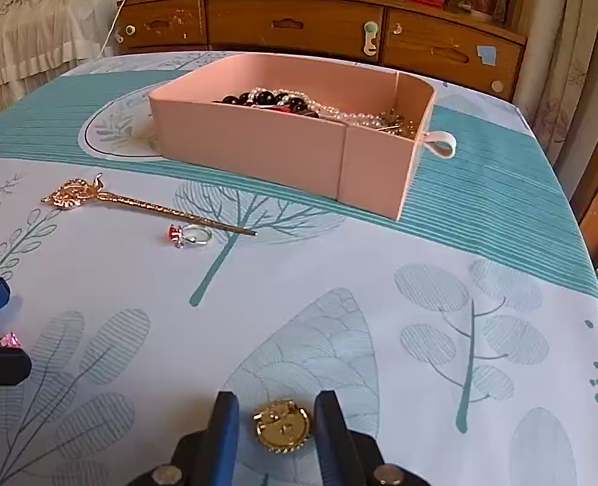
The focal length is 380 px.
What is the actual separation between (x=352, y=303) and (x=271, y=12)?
0.98m

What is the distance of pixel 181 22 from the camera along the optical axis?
0.97 metres

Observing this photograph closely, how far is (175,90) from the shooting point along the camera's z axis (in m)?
0.26

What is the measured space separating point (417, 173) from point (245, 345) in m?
0.17

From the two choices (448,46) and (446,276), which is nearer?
(446,276)

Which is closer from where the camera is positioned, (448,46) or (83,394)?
(83,394)

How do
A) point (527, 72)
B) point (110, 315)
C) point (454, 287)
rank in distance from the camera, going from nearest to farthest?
point (110, 315) → point (454, 287) → point (527, 72)

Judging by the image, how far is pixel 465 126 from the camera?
329mm

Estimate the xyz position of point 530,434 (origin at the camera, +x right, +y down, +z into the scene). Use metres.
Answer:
(0.095, 0.071, 0.117)

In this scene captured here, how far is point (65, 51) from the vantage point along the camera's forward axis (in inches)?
40.27

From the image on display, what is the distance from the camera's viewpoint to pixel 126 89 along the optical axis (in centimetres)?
38.6

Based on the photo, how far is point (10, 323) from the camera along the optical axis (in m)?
0.14

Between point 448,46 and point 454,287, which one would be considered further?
point 448,46

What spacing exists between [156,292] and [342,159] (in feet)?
0.38

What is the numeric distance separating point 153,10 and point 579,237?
1214 mm

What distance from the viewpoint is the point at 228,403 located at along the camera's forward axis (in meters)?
0.11

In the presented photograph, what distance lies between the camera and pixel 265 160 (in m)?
0.22

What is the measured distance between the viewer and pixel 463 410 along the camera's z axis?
125 millimetres

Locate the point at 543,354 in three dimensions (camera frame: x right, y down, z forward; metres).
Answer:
(0.116, 0.047, 0.145)

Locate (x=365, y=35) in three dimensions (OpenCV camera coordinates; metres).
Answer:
(0.171, -0.528, 0.843)

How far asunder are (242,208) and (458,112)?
0.28 meters

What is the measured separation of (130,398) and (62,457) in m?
0.04

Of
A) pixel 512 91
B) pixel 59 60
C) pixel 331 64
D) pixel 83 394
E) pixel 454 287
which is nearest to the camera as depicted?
pixel 83 394
